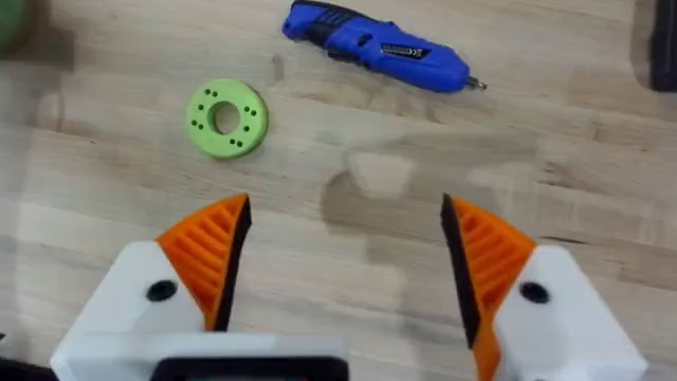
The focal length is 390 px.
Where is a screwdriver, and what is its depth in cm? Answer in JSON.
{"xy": [377, 44], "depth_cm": 40.1}
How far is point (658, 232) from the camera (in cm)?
43.4
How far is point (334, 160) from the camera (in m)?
0.45
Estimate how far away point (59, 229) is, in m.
0.47
